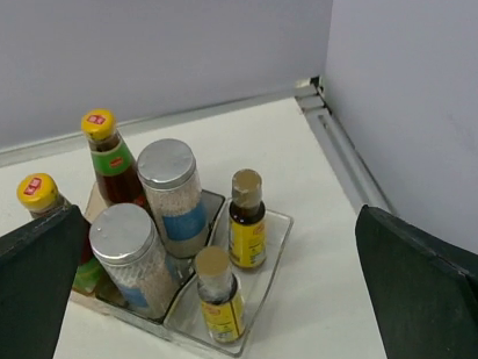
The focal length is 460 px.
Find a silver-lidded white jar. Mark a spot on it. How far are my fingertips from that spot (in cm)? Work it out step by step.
Where the fingertips would meet: at (216, 214), depth ≈ 14.9 cm
Silver-lidded white jar: at (123, 236), depth ≈ 39.8 cm
Ahead = object depth − fingertip depth = 39.8 − 14.9 = 24.9 cm
Right of the fingertips ≈ -8.1 cm
Down from the fingertips ≈ 5.4 cm
Distance = √(ahead² + right² + down²) = √(24.9² + (-8.1)² + 5.4²) = 26.7 cm
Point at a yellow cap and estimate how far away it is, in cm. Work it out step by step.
Position in the image: (98, 123)
Opposite edges: (81, 124), (115, 124)
Apparent size = 115 − 81 = 34 px
Actual size ≈ 3.2 cm
Depth = focal length × actual size / apparent size = 460 × 3.2 / 34 = 43.3 cm
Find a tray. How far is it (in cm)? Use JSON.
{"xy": [180, 327], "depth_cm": 47.0}
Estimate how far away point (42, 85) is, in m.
0.632
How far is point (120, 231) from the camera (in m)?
0.402
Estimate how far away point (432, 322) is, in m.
0.094
